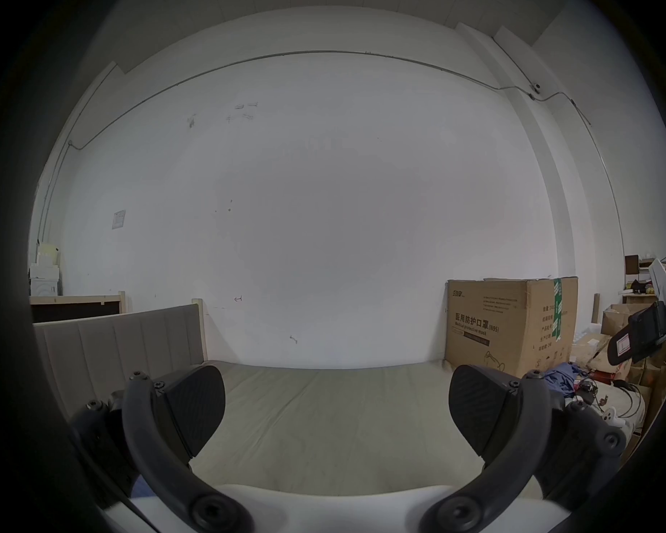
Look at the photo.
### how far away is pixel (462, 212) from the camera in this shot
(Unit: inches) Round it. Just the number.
46

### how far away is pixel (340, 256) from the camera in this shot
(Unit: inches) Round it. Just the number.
45

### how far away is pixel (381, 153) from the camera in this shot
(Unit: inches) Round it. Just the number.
47

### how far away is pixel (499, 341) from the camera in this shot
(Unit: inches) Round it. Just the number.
25

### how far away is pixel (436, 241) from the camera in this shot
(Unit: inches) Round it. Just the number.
45

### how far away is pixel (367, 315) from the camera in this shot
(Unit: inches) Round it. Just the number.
44

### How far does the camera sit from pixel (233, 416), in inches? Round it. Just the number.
22

